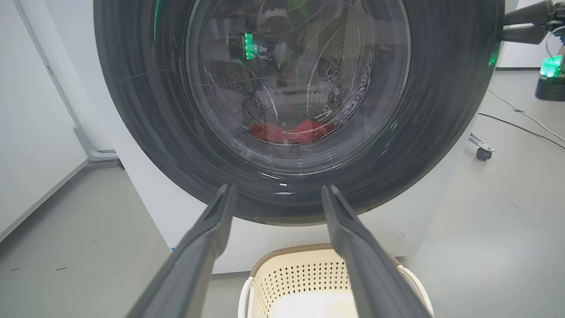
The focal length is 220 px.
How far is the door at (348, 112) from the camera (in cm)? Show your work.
Physical size ~ 44.7 cm
Opposite edges: (118, 112), (476, 112)
Size in pixels = 476 - 118 = 358 px
Depth = focal length * physical size / size in pixels = 220 * 44.7 / 358 = 27.5 cm
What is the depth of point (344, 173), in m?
0.334
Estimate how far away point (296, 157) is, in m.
0.361
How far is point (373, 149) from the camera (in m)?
0.322
